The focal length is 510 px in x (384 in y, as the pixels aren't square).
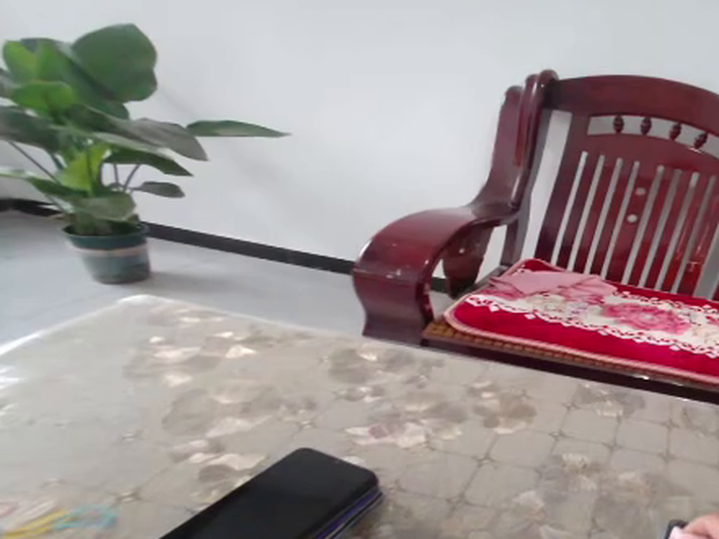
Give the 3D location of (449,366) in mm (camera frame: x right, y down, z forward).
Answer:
(95, 152, 635)

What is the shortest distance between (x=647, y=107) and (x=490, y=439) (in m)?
1.100

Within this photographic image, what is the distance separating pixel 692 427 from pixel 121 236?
6.083ft

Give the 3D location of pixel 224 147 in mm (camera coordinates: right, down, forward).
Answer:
(-325, -449, 1842)

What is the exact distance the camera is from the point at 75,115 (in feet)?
5.495

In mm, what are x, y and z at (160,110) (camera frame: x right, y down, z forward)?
(-498, -605, 1999)

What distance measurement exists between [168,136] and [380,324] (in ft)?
2.972

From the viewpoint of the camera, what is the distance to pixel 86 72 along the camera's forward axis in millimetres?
1741

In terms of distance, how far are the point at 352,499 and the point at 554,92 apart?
4.042ft

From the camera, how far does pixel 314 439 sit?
1.751 feet

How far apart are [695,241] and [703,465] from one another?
91.5cm

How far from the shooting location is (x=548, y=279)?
120.8 cm

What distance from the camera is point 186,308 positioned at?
83.0 cm

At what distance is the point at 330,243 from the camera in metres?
1.988

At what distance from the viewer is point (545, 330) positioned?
0.902 metres

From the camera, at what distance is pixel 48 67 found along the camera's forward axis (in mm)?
1730

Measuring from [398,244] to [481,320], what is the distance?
0.224 meters

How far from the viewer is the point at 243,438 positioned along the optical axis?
54.9cm
